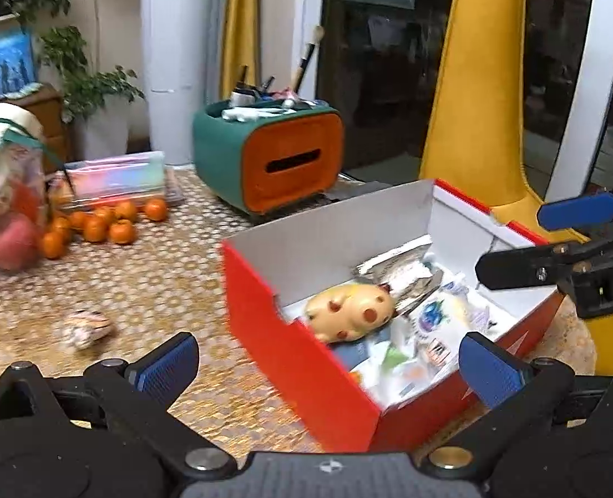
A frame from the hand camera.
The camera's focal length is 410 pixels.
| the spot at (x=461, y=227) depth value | 47.0 centimeters |
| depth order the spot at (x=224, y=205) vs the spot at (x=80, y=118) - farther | The spot at (x=80, y=118) |
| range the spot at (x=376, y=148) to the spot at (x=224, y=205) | 173.1 centimeters |
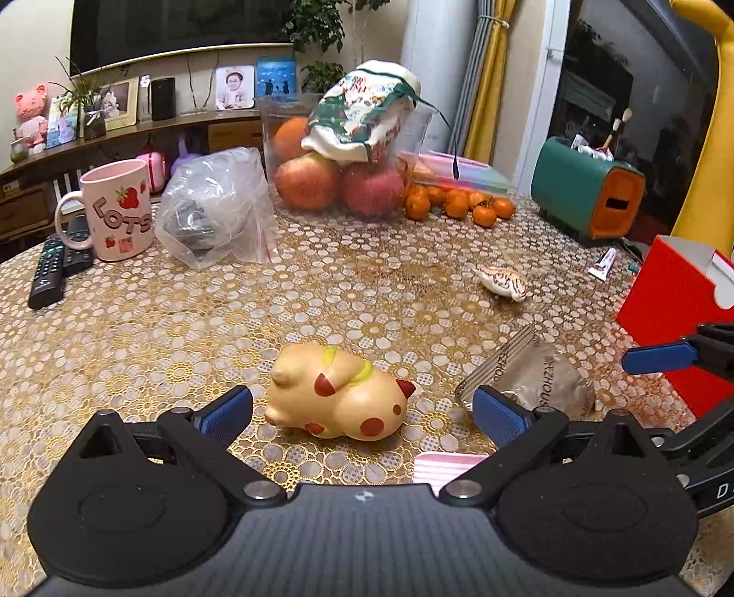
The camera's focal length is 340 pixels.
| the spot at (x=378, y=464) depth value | 17.7 centimeters |
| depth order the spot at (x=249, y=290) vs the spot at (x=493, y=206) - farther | The spot at (x=493, y=206) |
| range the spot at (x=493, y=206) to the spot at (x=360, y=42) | 144.7 centimeters |
